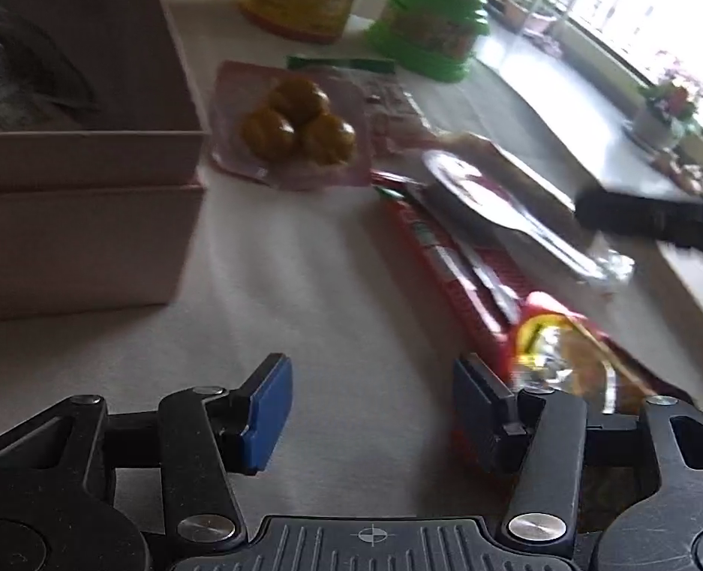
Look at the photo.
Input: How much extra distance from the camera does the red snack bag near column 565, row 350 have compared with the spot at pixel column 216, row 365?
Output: Approximately 3 centimeters.
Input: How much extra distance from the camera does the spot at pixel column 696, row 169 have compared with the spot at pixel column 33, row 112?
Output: Approximately 204 centimeters.
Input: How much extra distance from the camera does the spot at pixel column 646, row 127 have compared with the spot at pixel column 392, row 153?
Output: Approximately 202 centimeters.
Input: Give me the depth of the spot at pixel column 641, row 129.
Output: Approximately 230 centimeters.
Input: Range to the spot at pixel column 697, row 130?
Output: Approximately 227 centimeters.
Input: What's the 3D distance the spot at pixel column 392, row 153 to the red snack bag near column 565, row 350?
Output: Approximately 13 centimeters.
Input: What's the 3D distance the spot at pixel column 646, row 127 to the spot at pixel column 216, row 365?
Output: Approximately 265 centimeters.
